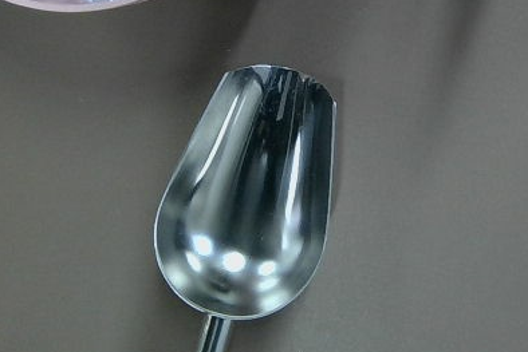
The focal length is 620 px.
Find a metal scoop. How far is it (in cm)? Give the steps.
Location: (244, 208)
Edge pixels: (154, 237), (321, 256)
Size in the image = sqrt((321 - 154)**2 + (256 - 237)**2) = 168 px
True size ~ 9.7 cm
Distance = focal length * true size / size in the image = 620 * 9.7 / 168 = 35.8 cm
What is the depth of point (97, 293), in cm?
39.9
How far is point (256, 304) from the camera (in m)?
0.357
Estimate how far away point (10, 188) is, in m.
0.399
